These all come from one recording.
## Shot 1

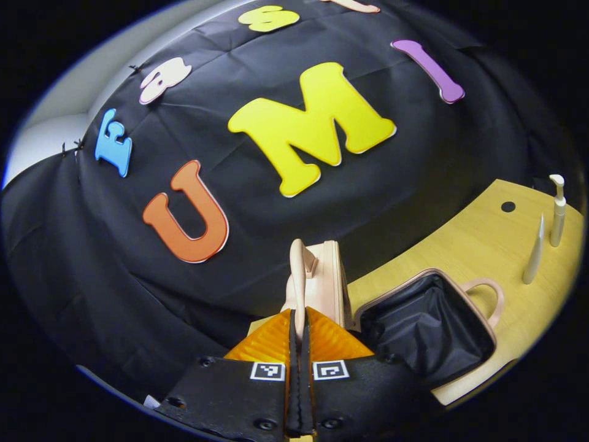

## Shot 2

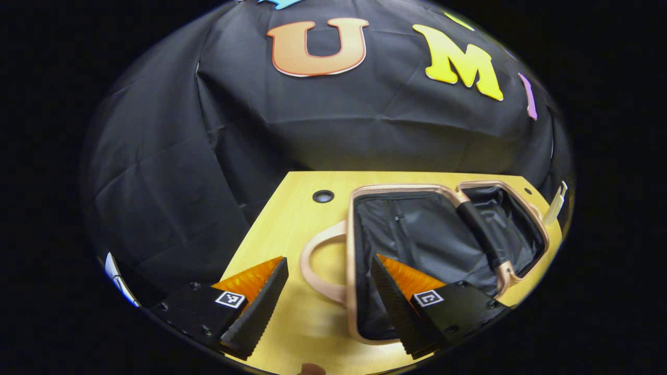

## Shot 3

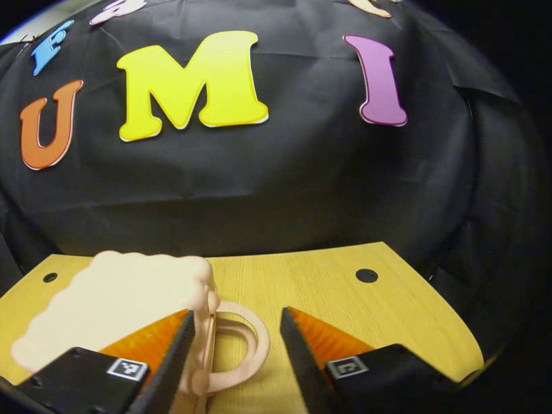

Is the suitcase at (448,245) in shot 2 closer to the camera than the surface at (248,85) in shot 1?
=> yes
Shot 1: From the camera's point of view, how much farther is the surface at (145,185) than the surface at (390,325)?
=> 167 mm
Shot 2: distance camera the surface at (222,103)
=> 351 mm
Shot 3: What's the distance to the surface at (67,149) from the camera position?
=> 335 mm
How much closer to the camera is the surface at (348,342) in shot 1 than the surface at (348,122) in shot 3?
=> 351 mm
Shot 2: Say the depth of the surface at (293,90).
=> 358 mm
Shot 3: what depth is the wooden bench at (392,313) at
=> 307 mm
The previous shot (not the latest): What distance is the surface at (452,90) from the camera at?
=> 297 mm
